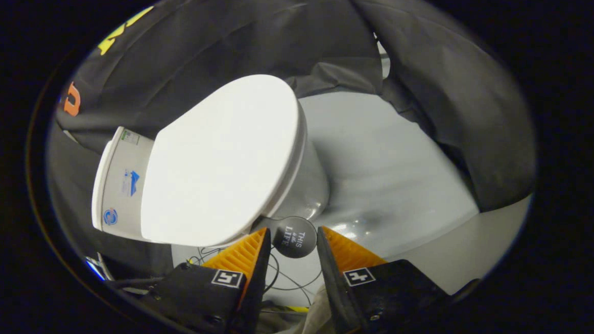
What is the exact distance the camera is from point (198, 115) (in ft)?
0.926

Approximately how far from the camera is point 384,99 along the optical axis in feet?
2.172

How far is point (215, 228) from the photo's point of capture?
15.2 cm

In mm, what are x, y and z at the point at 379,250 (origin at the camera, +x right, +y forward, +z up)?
(268, 414, -310)

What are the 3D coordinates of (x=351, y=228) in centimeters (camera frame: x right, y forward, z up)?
(17.8, 48.7, -23.1)

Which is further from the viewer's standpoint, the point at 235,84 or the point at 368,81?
the point at 368,81

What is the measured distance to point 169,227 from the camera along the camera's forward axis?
7.21 inches

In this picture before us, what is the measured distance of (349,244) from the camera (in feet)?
0.360

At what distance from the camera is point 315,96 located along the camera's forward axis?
2.746 feet

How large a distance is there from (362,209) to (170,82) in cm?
115.7

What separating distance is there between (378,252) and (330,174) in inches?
14.49

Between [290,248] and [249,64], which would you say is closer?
[290,248]

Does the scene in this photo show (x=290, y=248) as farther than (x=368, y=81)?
No

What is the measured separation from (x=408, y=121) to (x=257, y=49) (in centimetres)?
82.2

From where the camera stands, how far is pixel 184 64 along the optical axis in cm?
51.1

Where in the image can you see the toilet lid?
(223, 162)

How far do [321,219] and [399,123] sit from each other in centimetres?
55.2

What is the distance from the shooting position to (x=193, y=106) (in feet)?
2.697
